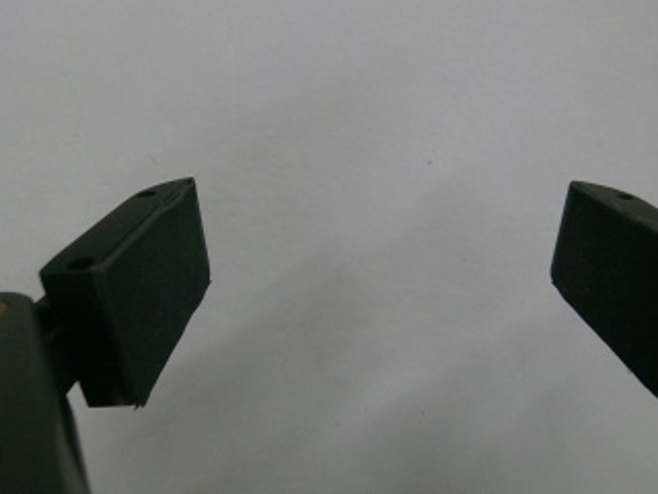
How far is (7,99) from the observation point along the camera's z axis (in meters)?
0.173

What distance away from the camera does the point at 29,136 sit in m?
0.166

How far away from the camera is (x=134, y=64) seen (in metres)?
0.180

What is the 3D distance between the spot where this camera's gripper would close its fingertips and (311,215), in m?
0.051

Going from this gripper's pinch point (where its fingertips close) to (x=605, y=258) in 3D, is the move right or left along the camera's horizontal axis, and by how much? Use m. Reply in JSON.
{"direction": "right", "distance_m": 0.042}

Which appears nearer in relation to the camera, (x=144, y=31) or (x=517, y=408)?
(x=517, y=408)

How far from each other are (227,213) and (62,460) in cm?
11.3

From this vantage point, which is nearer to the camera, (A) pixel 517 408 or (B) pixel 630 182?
(A) pixel 517 408

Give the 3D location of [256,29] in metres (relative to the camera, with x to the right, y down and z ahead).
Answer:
(-0.030, -0.090, 0.188)

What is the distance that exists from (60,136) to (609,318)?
7.11 inches

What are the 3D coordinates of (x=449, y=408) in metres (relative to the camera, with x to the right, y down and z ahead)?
(0.036, 0.048, 0.130)

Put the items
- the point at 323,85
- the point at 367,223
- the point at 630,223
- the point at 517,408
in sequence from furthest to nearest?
the point at 323,85, the point at 367,223, the point at 517,408, the point at 630,223

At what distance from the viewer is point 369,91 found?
17.6 cm

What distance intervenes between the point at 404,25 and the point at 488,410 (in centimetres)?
15.7

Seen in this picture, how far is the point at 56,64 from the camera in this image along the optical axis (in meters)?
0.179

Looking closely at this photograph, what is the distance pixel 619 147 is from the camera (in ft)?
0.546

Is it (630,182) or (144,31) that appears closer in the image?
(630,182)

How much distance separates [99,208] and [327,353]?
91mm

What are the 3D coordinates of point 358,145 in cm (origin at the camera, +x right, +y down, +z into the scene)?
(1.1, -3.8, 16.6)

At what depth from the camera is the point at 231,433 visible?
12.7cm

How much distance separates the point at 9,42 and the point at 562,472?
0.817 feet

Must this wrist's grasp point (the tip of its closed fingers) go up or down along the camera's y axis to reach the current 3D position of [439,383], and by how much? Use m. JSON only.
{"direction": "down", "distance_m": 0.046}

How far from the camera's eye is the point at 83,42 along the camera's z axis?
184 mm

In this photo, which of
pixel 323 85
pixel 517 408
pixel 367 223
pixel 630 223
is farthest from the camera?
pixel 323 85

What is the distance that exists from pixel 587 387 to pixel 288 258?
0.334ft

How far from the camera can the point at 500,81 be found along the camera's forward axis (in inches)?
7.01

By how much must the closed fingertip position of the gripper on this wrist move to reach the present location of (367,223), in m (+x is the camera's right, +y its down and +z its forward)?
(0.002, -0.004, 0.046)
